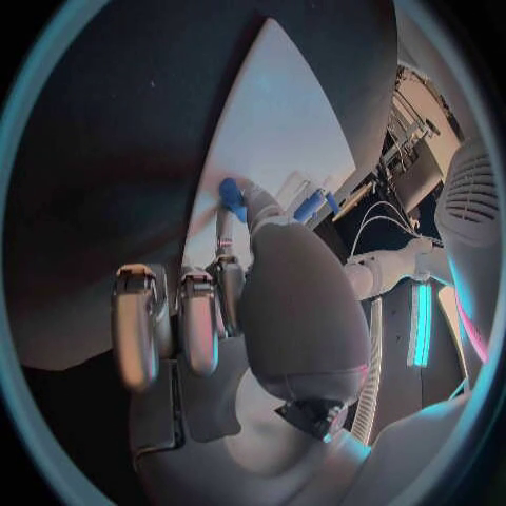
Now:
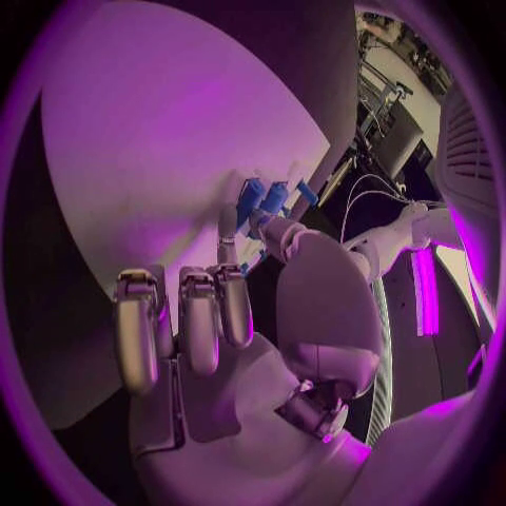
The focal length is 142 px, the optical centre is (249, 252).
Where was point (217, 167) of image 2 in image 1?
[291, 167]
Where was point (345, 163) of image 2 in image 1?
[364, 186]
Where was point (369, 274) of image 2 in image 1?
[371, 288]
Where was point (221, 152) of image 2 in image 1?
[296, 159]
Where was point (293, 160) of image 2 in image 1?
[329, 175]
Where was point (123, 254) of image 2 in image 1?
[220, 203]
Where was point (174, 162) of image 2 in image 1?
[275, 156]
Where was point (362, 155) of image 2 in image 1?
[381, 183]
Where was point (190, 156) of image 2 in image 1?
[283, 156]
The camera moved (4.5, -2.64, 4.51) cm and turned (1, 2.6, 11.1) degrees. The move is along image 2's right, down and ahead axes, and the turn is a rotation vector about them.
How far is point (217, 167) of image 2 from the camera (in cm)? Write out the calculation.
In image 1: (291, 167)
Lens distortion: too large to triangulate
Estimated depth ≈ 9.1 cm
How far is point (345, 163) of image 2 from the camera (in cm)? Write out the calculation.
In image 1: (364, 186)
Lens distortion: too large to triangulate
Estimated depth ≈ 126.0 cm
